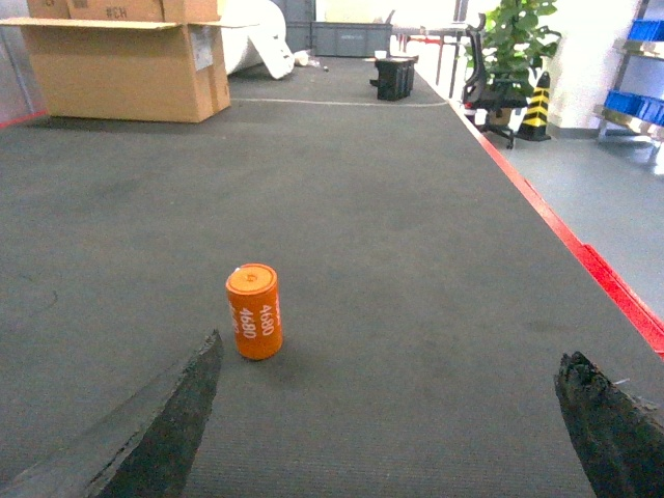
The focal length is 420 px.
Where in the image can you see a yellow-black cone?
(536,104)

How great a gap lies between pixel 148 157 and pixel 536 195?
80.1 cm

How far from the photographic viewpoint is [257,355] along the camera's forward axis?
1.275 ft

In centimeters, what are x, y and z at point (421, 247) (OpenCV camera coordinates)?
(11.6, -1.5, 59.3)

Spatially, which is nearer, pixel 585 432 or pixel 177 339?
pixel 585 432

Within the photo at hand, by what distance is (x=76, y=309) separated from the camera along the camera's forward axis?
0.45 metres

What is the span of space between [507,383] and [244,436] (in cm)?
23.4

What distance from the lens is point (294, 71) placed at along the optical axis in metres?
2.17

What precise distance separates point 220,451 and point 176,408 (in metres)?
0.27

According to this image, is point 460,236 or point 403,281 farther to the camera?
point 460,236

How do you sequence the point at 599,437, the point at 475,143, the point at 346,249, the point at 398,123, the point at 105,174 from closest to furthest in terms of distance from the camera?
the point at 599,437 → the point at 346,249 → the point at 105,174 → the point at 475,143 → the point at 398,123

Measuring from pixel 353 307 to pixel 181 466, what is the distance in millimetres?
388

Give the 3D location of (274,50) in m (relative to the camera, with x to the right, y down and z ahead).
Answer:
(-0.293, -0.933, 1.861)

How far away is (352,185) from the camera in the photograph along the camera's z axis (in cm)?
79.8

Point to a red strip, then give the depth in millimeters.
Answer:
(581, 254), 588 millimeters

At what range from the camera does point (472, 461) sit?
0.32 meters

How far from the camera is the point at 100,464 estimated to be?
6.2cm

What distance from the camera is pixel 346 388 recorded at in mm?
367

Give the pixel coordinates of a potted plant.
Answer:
(508, 53)

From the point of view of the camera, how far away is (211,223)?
2.113 ft
